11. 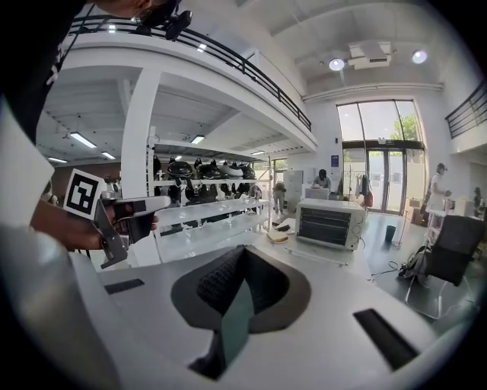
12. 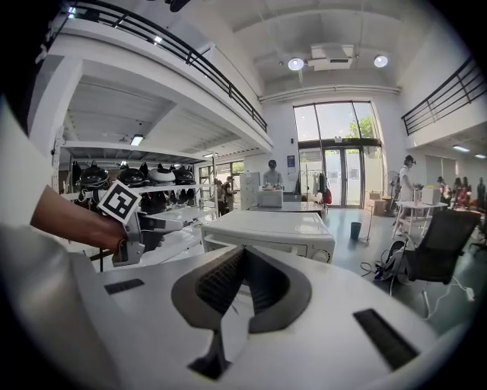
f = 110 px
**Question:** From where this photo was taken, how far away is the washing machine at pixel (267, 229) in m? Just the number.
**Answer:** 0.34

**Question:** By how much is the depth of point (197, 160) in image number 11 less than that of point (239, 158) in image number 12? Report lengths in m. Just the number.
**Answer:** 3.70

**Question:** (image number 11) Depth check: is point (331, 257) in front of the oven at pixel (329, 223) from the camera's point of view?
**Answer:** Yes

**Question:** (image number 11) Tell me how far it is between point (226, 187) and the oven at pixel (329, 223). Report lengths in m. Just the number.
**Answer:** 1.91

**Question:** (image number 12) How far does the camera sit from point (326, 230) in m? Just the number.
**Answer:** 0.28

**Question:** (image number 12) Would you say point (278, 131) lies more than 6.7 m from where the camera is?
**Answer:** No

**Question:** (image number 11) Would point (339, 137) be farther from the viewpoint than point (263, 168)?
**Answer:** No

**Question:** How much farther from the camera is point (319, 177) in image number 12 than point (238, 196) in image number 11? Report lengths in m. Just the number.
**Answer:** 1.08

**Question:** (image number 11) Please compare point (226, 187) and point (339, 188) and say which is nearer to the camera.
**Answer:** point (226, 187)

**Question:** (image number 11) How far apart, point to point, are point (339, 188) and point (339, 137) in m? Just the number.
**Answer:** 2.07

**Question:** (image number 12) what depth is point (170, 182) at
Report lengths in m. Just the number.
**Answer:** 1.27

